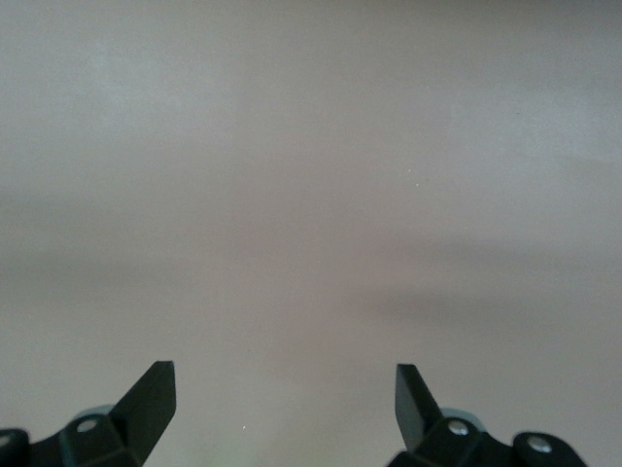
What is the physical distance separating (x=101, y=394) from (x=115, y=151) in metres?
0.390

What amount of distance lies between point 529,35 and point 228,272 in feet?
1.718

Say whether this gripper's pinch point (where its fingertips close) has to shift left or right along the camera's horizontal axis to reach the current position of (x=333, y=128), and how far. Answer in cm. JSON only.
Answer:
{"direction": "right", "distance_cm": 3.9}

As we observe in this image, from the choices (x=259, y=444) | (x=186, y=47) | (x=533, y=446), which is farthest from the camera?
(x=259, y=444)

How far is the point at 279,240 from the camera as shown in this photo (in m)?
0.549

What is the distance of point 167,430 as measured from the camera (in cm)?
61.9

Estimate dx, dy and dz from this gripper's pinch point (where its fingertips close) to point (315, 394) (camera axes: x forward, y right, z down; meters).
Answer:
(0.438, 0.014, 0.196)

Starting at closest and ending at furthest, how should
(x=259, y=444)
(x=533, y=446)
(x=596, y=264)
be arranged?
(x=533, y=446)
(x=596, y=264)
(x=259, y=444)

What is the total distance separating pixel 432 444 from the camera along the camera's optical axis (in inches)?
3.89

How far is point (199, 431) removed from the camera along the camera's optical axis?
0.619m

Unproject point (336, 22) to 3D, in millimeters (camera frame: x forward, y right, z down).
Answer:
(487, 30, -277)

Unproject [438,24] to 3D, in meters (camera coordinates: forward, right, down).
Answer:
(0.488, 0.164, -0.275)

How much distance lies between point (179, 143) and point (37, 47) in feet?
0.719

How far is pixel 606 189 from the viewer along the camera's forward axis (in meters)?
0.532

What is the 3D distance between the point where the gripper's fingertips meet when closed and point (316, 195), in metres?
0.389

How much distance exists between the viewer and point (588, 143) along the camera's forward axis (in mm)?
519

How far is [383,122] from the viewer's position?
514 mm

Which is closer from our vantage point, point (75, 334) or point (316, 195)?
point (316, 195)

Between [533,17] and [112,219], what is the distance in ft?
2.093

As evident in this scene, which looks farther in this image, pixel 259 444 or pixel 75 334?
pixel 259 444

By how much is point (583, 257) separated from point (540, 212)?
0.098m

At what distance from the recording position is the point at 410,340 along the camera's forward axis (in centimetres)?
58.1

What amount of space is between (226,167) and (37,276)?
337mm

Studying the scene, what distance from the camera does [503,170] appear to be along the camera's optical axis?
0.527 metres

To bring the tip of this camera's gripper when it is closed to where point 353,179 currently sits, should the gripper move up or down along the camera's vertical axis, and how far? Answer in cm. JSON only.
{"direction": "up", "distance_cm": 13.8}

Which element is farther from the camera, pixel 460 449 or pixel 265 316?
pixel 265 316

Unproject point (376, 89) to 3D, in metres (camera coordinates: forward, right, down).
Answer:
(0.505, 0.085, -0.195)
